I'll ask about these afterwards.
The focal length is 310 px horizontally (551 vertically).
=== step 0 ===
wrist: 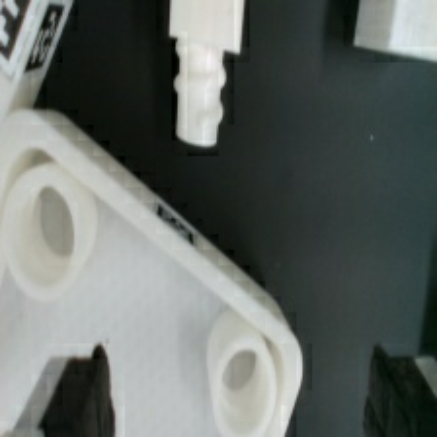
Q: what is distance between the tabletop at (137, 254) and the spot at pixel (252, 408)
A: 7.8 cm
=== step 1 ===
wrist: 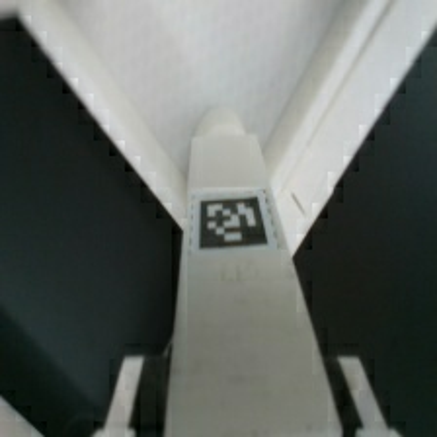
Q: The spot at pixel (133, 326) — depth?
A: 20.4 cm
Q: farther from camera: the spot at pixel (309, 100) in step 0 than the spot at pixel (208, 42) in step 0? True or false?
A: true
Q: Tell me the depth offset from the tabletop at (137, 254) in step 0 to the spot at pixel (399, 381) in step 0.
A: -9.7 cm
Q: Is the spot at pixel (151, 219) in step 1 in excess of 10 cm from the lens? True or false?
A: true
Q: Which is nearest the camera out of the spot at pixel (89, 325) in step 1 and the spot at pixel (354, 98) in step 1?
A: the spot at pixel (354, 98) in step 1
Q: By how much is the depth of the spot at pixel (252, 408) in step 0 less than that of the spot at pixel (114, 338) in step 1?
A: 4.2 cm
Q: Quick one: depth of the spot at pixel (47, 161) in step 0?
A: 13.5 cm
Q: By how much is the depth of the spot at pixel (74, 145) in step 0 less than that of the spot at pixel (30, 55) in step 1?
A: 3.1 cm
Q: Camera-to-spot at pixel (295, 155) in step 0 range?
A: 17.6 cm
